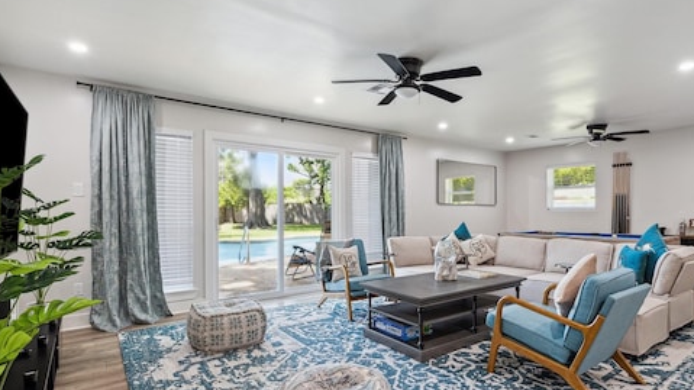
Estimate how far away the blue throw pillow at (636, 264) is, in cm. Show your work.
Edges: (638, 247), (638, 282)
True size ≈ 32.3 cm
Size in pixels = 282 - 247 = 35 px
Focal length ≈ 390 px
Depth = focal length · true size / size in pixels = 390 · 32.3 / 35 = 359.9 cm
